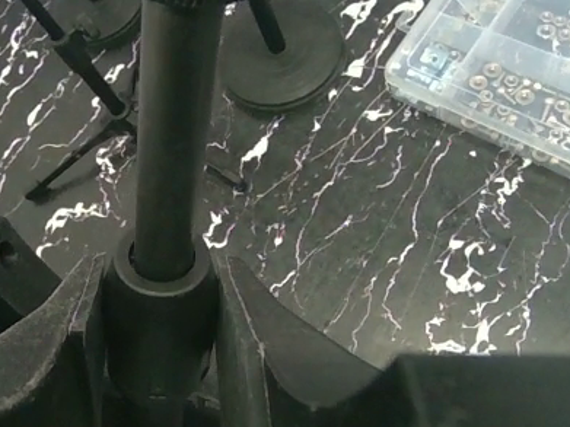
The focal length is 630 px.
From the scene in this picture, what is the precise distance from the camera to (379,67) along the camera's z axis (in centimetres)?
55.5

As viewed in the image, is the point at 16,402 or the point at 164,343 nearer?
the point at 16,402

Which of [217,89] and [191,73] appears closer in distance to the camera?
[191,73]

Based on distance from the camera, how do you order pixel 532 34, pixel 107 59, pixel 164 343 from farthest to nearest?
pixel 107 59, pixel 532 34, pixel 164 343

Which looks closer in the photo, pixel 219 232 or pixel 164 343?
pixel 164 343

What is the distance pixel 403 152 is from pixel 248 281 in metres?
0.42

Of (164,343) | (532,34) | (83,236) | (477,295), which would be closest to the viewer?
(164,343)

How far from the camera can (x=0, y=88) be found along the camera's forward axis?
2.074ft

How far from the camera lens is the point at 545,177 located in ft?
1.63

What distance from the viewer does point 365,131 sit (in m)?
0.54

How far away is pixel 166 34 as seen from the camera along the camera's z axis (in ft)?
0.27

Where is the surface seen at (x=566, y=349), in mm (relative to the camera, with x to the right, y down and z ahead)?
(181, 88, 455)

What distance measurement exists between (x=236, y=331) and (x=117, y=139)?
1.667 feet

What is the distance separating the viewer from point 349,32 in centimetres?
57.3

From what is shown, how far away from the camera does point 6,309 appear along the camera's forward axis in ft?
0.49

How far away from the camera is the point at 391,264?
1.623 feet

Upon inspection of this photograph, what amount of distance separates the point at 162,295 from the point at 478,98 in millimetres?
436

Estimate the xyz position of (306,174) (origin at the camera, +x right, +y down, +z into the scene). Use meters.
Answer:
(0.016, -0.033, 0.532)

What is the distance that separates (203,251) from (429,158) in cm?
41.9

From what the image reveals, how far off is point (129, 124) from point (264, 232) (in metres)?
0.15

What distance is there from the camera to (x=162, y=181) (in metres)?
0.10

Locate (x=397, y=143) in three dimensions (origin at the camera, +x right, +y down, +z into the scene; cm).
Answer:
(8.7, -5.6, 52.7)

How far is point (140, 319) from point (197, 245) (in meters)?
0.02
